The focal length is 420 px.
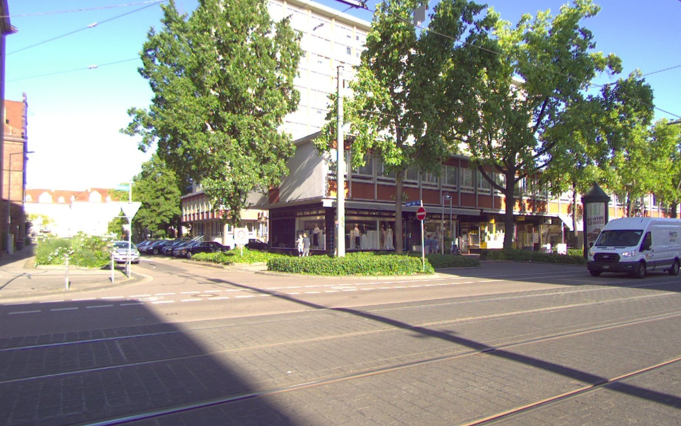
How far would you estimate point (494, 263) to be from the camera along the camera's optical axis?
24.5 m

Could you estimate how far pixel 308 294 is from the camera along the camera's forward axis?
12.4m

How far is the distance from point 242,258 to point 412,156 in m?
12.2

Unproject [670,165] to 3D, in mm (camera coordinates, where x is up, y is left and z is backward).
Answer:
(4840, -35293, -47477)

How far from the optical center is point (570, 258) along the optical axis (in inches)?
1111

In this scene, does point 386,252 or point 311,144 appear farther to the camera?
point 311,144

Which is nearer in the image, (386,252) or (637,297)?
(637,297)

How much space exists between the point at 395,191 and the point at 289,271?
8826 millimetres

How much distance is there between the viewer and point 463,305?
9.73 meters

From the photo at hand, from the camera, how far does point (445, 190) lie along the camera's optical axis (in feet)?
113

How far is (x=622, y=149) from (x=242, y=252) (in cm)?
3866

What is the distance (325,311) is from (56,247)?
61.6 ft

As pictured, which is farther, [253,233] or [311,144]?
[253,233]

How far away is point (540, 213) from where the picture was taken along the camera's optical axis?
45713mm

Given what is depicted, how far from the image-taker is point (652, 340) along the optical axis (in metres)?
6.60

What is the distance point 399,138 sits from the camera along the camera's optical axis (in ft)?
83.3

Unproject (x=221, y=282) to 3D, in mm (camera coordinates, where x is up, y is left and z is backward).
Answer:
(-2541, 4565, -15805)

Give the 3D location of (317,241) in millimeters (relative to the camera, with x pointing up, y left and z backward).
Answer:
(-2066, 1784, -32038)

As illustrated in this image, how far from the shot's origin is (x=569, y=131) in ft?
111

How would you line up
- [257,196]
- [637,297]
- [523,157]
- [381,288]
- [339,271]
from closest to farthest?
1. [637,297]
2. [381,288]
3. [339,271]
4. [523,157]
5. [257,196]

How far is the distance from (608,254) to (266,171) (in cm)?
2022

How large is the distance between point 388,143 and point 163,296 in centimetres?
1465

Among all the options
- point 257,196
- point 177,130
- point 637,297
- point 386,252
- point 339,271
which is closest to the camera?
point 637,297
